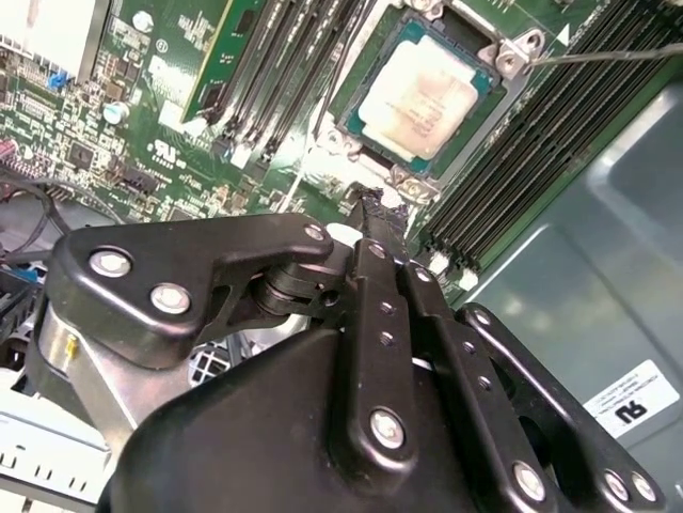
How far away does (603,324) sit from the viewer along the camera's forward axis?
0.162 metres

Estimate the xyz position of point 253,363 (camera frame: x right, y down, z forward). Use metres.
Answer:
(-0.015, 0.018, 0.072)

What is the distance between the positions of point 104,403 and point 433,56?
0.174 metres

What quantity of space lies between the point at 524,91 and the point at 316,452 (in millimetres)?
187

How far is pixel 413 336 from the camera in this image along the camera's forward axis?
0.108m

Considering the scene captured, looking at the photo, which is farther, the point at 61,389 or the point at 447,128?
the point at 447,128

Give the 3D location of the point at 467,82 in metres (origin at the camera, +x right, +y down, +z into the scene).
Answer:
(0.056, -0.075, 0.184)

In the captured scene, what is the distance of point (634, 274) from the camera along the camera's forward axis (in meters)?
0.160

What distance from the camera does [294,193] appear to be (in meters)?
0.225

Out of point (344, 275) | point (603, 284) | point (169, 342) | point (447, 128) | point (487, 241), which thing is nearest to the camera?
point (169, 342)

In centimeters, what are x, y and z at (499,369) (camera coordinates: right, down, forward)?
(4.2, 3.0, 10.9)

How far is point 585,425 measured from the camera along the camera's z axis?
9.4cm

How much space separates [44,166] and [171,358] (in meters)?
0.211

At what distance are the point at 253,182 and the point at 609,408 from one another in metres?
0.183

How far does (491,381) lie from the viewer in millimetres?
87

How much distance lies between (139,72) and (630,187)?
0.228m

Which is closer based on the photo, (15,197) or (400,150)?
(400,150)

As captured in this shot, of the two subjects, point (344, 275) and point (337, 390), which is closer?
point (337, 390)

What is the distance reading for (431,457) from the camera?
7.0 centimetres

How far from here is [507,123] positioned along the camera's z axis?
199 millimetres

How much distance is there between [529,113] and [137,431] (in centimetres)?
20.2

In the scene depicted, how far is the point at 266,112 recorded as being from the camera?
0.199 m

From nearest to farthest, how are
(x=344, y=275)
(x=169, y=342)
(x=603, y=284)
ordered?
(x=169, y=342) → (x=344, y=275) → (x=603, y=284)
